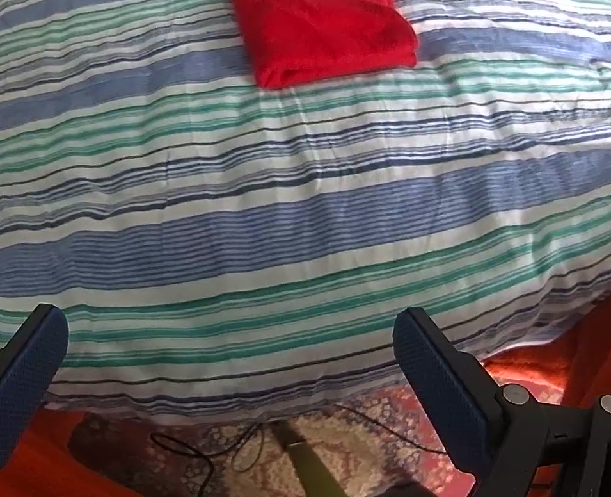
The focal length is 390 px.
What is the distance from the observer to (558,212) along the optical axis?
1.065ft

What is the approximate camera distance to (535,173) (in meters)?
0.336

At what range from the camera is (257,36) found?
0.357 meters

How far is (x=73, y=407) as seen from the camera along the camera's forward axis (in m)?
0.249

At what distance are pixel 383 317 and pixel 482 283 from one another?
88 mm

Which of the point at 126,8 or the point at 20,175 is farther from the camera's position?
the point at 126,8

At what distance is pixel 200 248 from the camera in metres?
0.284

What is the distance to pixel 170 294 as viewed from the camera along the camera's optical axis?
0.272 metres

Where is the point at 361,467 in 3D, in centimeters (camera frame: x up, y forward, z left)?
(-40.5, 64.4, -12.1)

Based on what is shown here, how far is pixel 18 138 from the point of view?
12.11 inches

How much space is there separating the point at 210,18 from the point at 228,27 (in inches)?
1.16

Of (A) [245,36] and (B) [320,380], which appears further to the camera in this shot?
(A) [245,36]

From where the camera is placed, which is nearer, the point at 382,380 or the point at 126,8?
the point at 382,380

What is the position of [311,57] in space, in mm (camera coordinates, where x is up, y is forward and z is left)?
(178, 341, -11)

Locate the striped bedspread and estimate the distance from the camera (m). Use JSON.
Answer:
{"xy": [105, 170], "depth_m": 0.306}

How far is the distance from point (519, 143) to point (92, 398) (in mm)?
441

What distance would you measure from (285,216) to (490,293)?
0.176 m

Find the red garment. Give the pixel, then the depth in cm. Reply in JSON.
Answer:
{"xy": [317, 13], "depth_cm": 37.1}

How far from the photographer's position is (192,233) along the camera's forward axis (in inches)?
11.34
